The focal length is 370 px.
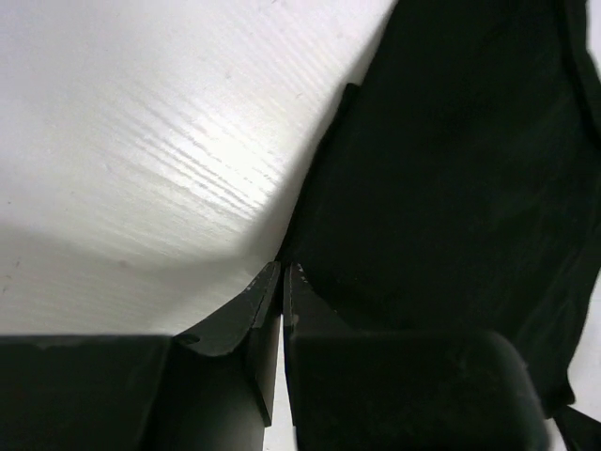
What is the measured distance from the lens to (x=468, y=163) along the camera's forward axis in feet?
0.780

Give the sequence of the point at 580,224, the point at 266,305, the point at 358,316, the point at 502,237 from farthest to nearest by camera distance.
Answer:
the point at 580,224 > the point at 502,237 > the point at 358,316 > the point at 266,305

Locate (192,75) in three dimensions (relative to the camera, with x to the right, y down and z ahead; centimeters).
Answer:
(-3.7, -5.6, 13.2)

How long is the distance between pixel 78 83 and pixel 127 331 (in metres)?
0.086

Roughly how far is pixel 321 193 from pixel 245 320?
0.099 m

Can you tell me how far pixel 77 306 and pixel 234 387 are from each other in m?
0.095

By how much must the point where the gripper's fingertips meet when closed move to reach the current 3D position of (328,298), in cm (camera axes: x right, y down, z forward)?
(2.3, 1.8, 3.9)

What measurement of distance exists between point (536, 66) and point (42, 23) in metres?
0.300

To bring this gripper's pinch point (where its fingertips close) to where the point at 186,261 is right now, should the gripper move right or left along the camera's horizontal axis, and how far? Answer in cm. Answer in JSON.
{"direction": "left", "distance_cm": 3.7}

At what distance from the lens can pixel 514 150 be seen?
0.868 feet

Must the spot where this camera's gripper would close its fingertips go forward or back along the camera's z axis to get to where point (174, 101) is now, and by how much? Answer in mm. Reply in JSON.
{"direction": "back", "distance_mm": 19}

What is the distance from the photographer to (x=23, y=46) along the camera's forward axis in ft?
0.342

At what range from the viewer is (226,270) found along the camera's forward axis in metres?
0.153

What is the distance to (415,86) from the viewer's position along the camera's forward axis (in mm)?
198

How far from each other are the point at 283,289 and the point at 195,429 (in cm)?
7.6

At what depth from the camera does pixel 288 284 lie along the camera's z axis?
0.374 ft

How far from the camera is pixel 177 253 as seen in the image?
140mm

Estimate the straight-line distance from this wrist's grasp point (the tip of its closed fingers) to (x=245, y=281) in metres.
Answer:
0.019

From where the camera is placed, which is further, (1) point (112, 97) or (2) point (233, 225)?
(2) point (233, 225)

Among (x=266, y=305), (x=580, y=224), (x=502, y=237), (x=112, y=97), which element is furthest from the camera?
(x=580, y=224)

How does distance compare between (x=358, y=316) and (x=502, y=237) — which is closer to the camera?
(x=358, y=316)

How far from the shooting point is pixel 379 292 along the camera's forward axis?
0.212 metres

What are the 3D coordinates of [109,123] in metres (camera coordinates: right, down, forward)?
(-0.061, -0.035, 0.120)

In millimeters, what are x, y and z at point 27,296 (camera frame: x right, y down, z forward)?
(-84, 21, 114)

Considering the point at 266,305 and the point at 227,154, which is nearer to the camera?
the point at 266,305

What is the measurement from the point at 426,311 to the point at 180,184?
0.181 metres

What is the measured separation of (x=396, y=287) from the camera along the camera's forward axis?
22.0cm
